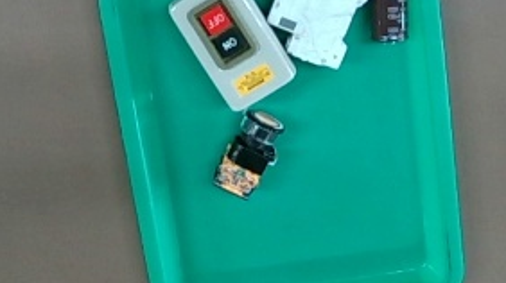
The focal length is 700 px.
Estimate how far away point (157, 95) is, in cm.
58.1
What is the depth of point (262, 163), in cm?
56.5
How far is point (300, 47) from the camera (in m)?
0.544
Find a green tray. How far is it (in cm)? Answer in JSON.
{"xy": [348, 231], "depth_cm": 60.6}
